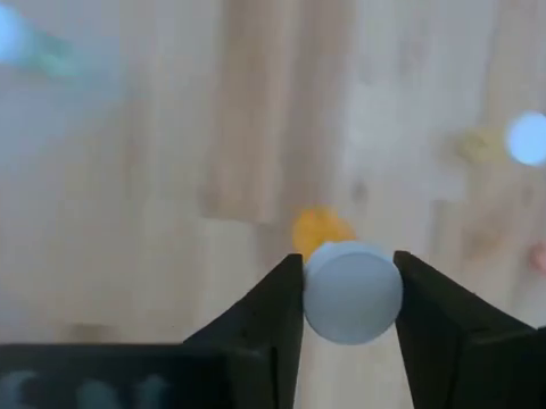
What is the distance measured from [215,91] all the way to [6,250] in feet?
0.56

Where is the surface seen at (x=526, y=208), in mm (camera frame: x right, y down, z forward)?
(177, 3, 243)

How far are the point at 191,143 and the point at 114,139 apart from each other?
0.05m

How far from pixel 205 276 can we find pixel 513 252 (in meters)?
0.22

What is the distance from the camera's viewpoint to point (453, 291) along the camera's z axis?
0.08 m

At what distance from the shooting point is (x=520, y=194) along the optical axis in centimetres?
24.1

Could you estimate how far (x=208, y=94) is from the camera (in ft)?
0.77

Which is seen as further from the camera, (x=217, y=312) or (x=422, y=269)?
(x=217, y=312)

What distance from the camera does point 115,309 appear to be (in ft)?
0.84

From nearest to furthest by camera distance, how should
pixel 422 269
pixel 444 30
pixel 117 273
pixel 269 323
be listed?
pixel 269 323
pixel 422 269
pixel 444 30
pixel 117 273

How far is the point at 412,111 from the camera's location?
235 mm

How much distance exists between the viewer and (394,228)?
24.6 cm

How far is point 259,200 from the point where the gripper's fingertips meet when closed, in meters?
0.14

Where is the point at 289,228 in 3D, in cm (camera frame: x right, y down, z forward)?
(1.1, 1.6, 24.7)

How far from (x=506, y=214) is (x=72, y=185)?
290mm

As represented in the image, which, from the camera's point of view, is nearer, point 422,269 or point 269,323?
point 269,323

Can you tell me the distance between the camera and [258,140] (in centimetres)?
23.9

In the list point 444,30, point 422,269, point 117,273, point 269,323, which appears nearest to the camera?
point 269,323

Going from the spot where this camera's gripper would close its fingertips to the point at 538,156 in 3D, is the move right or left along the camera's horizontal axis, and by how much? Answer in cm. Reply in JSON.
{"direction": "right", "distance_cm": 11.5}

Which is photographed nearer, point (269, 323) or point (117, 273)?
point (269, 323)

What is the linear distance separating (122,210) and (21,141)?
0.07 metres

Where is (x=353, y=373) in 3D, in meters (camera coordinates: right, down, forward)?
(0.058, 0.122, 0.262)

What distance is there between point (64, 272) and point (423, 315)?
0.24 meters

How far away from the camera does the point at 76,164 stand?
243 mm

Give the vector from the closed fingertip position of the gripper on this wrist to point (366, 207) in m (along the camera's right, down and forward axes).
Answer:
(0.044, -0.017, 0.137)

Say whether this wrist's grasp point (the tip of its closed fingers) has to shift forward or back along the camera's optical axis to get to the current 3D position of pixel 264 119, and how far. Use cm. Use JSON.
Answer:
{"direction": "forward", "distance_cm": 12.9}

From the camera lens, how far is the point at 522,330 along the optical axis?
0.06 metres
